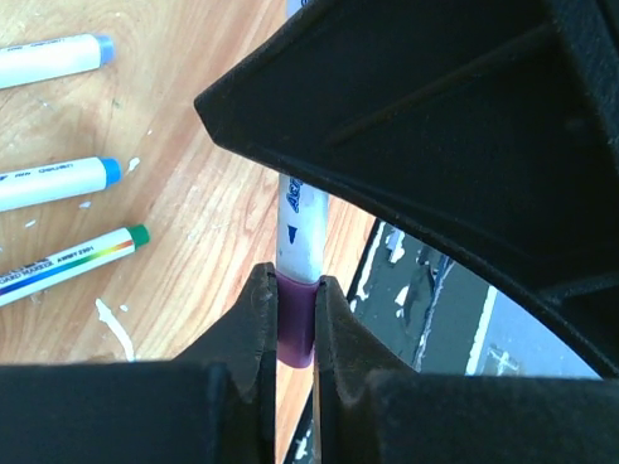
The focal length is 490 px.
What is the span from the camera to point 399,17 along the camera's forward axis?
8.1 cm

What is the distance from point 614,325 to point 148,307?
0.178m

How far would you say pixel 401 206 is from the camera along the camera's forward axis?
0.314 ft

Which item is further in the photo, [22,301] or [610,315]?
[22,301]

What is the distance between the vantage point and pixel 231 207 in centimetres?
23.6

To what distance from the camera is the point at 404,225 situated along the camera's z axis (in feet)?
0.312

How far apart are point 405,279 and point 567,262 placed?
23.2cm

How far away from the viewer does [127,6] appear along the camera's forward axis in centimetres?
20.3

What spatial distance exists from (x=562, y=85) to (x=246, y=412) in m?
0.064

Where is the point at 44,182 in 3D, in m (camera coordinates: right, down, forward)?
(-0.097, -0.018, 0.178)

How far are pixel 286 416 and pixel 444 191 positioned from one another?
0.048 meters

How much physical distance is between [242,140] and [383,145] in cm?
3.4

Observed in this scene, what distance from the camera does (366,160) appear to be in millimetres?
97

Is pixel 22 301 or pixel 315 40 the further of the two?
pixel 22 301

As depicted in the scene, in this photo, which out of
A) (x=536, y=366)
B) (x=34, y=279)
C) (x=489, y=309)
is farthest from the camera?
(x=536, y=366)

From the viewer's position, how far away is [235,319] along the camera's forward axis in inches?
3.94

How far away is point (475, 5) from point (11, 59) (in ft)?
0.540

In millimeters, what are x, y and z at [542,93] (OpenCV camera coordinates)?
(36, -21, 75)

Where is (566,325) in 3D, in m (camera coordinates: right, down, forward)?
(0.041, 0.015, 0.080)

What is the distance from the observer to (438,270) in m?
0.327

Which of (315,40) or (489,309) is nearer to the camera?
(315,40)

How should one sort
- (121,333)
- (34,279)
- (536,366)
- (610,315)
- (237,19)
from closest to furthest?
(610,315) → (34,279) → (121,333) → (237,19) → (536,366)

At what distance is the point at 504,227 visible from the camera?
87 millimetres
